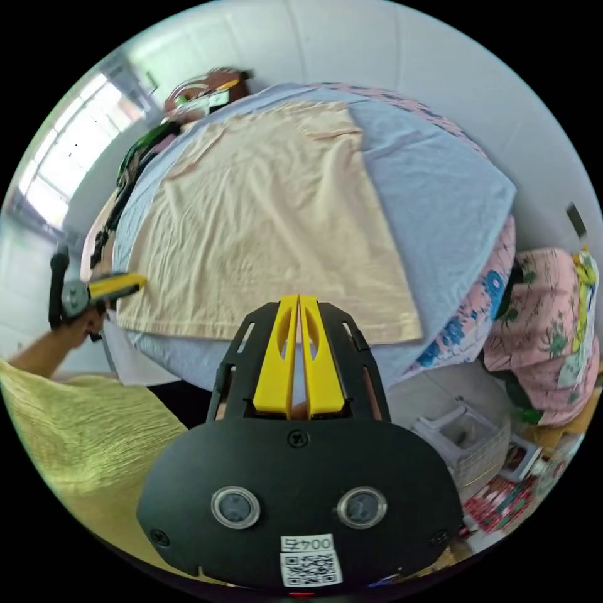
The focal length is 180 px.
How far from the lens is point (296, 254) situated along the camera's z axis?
238mm

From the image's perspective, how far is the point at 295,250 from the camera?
239 millimetres

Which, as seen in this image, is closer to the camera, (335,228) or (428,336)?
(428,336)

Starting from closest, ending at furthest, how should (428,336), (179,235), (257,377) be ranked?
(257,377)
(428,336)
(179,235)

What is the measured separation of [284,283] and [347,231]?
115 millimetres

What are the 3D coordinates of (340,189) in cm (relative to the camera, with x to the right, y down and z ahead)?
(6.0, -19.0, 24.9)

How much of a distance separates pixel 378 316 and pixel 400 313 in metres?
0.029

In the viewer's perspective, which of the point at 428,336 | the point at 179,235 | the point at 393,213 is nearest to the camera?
the point at 428,336

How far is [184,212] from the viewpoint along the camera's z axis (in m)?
0.305

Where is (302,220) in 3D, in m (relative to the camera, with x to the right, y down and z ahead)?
(-0.002, -0.128, 0.248)

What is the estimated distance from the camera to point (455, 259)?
20.3 cm

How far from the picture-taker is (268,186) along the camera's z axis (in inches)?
10.82

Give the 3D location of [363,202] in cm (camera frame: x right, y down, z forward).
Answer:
(9.3, -16.0, 23.8)

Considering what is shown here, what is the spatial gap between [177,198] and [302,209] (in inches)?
13.66

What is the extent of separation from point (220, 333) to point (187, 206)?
31.1cm

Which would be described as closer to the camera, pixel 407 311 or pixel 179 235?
pixel 407 311

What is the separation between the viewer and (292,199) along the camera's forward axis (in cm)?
25.9

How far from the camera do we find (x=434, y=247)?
212mm

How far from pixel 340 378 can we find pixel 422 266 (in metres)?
0.224

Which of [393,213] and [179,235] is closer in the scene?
[393,213]

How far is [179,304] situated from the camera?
254 mm

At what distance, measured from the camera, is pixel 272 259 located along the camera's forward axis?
9.54 inches

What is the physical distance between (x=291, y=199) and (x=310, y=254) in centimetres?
11.1
